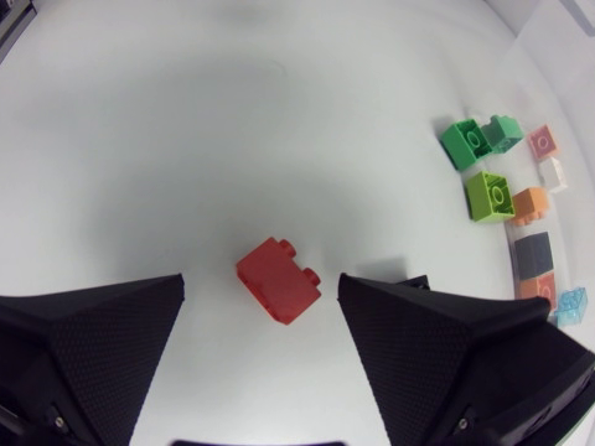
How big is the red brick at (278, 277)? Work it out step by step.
True span ~ 3.1 cm
Edges: (254, 249), (306, 309)
Span in pixels = sqrt((306 - 254)**2 + (309 - 249)**2) = 79 px
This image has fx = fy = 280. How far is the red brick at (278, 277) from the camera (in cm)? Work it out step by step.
Distance from the camera = focal length * true span / span in pixels = 280 * 3.1 / 79 = 11.0 cm
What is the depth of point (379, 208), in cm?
15.8
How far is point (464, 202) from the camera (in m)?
0.167
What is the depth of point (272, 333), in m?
0.130
